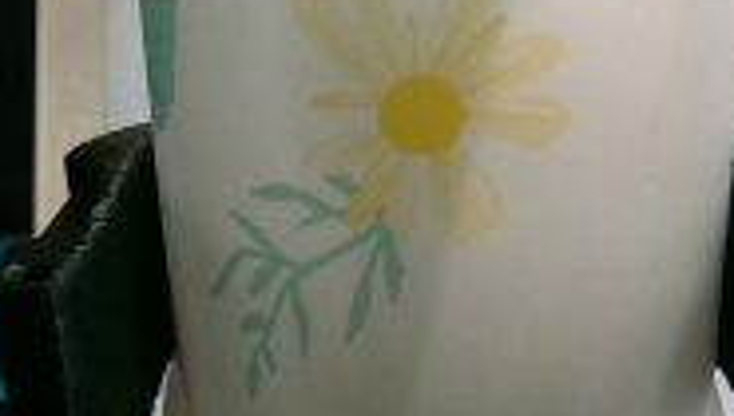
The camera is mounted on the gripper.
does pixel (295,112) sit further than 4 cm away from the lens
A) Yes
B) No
A
